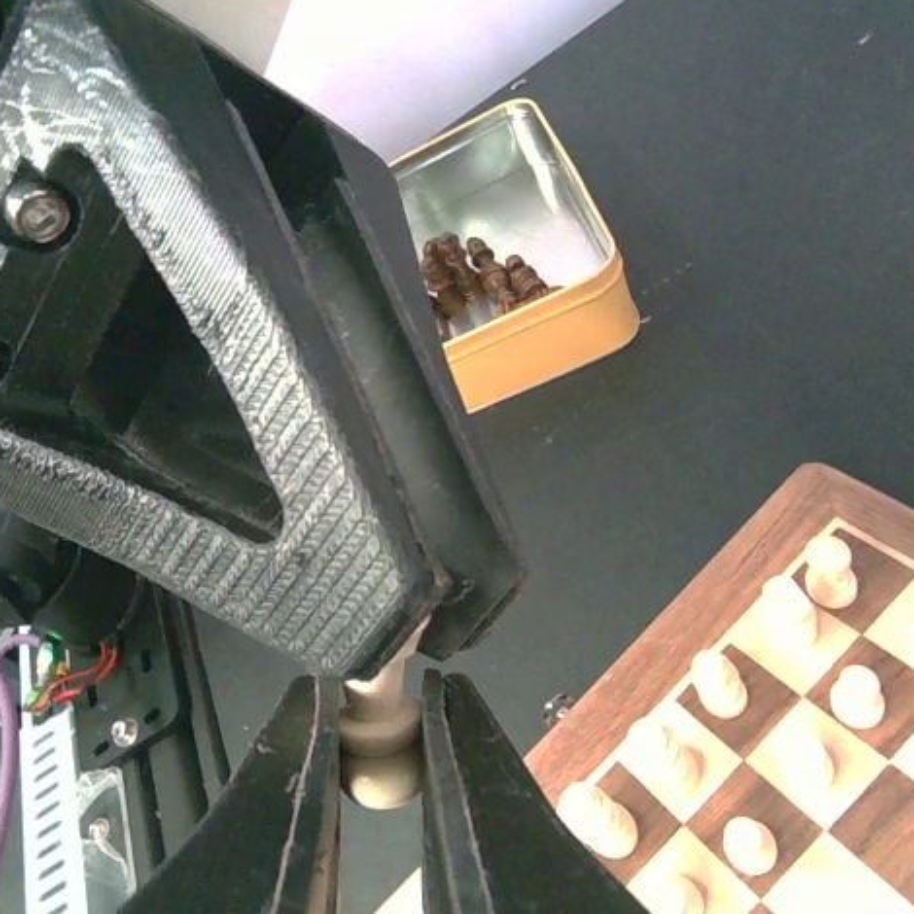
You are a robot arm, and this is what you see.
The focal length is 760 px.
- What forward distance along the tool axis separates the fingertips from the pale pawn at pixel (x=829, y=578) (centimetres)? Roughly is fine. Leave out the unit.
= 14
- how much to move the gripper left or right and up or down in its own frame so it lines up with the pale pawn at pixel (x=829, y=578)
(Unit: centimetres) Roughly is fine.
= right by 16, down by 8
